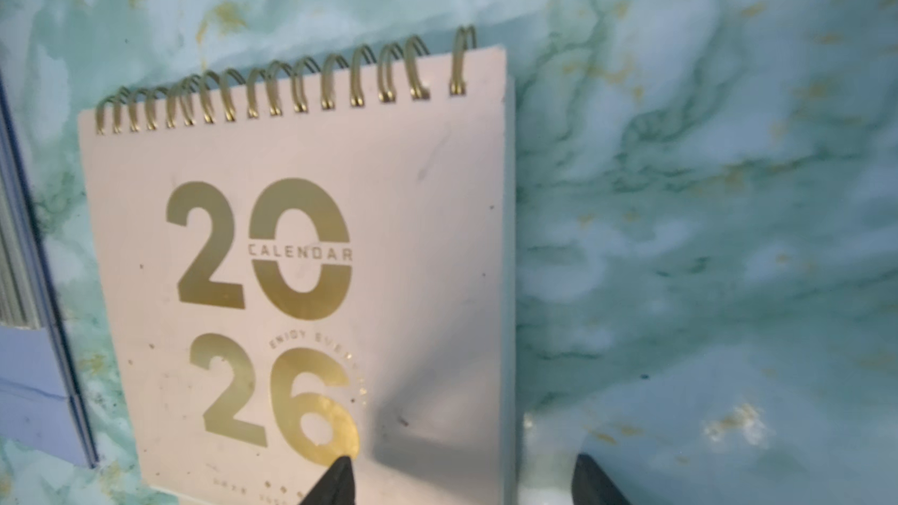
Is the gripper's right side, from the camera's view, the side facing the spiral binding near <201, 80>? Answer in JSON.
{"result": "no"}
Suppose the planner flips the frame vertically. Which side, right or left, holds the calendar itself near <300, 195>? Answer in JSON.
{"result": "left"}
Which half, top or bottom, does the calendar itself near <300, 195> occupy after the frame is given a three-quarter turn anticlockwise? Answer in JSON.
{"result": "top"}
